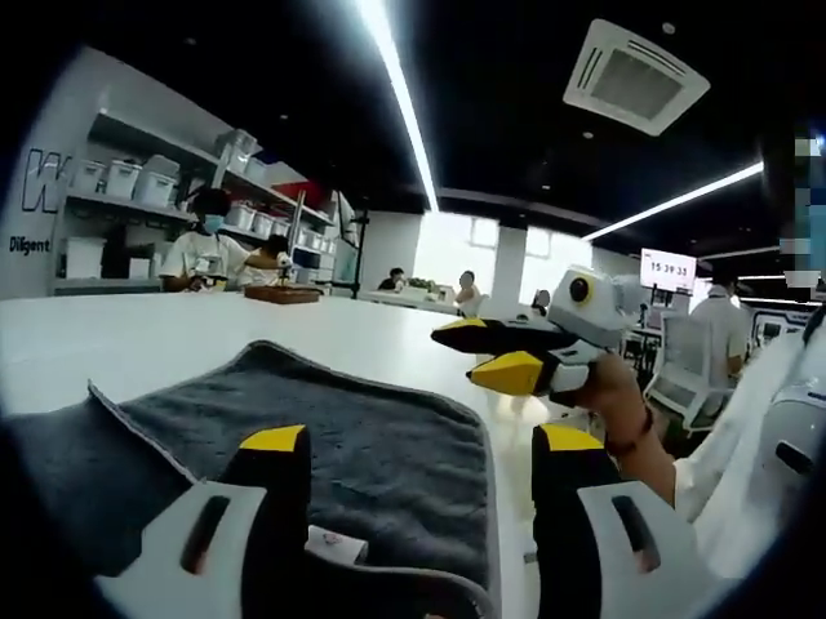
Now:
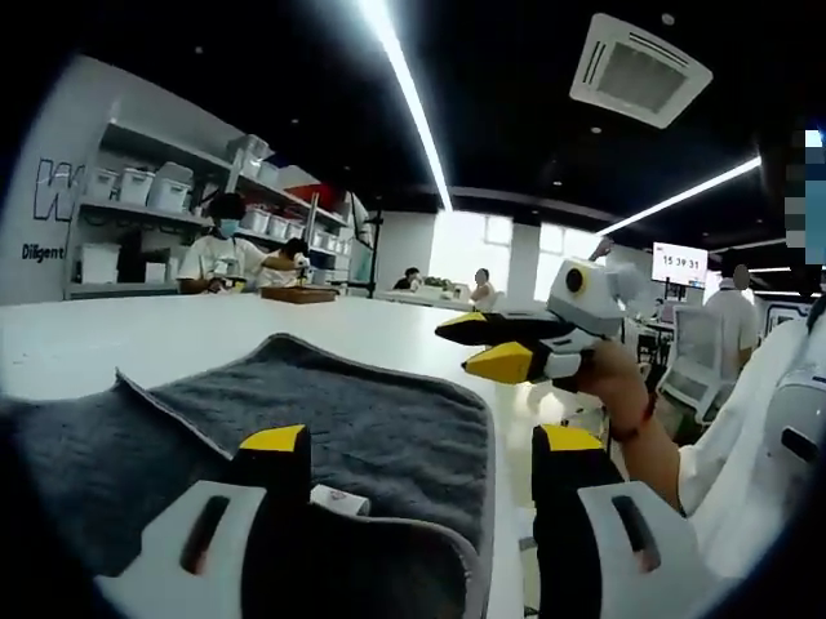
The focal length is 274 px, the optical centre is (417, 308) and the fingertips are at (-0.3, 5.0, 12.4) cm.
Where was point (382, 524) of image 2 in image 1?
[383, 574]
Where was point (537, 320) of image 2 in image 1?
[539, 330]
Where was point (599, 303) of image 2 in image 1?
[604, 314]
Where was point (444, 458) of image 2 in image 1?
[442, 485]
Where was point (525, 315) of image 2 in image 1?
[526, 324]
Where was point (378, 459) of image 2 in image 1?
[372, 489]
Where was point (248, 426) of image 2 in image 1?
[228, 449]
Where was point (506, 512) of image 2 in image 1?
[509, 533]
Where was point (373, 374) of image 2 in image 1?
[360, 386]
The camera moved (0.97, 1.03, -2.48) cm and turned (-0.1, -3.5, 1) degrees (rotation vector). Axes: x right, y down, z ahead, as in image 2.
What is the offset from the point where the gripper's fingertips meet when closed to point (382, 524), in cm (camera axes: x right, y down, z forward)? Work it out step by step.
Match in image 1: (383, 574)
Lens distortion: too large to triangulate
Depth: about 9.9 cm
Right of the camera: about -1.6 cm
Down from the camera: about 10.2 cm
From the fingertips = (right, down, depth) - fingertips = (-1.6, 10.2, 9.9) - (-0.3, 5.0, 12.4) = (-1.3, 5.2, -2.5) cm
Between the fingers? no
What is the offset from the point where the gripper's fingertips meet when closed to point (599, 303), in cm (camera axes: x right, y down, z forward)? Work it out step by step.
Match in image 1: (604, 314)
Lens distortion: too large to triangulate
Depth: about 20.3 cm
Right of the camera: about 16.1 cm
Down from the camera: about -0.4 cm
From the fingertips = (right, down, depth) - fingertips = (16.1, -0.4, 20.3) - (-0.3, 5.0, 12.4) = (16.4, -5.4, 7.9) cm
Between the fingers? no
